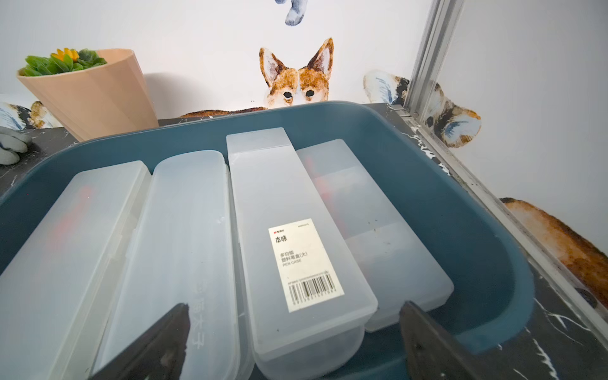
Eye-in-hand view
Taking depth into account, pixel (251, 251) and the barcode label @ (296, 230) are 1.3in apart.
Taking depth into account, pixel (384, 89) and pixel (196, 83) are 15.8in apart.
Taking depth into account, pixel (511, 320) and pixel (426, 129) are 17.1in apart.
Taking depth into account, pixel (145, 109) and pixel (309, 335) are 15.3in apart.
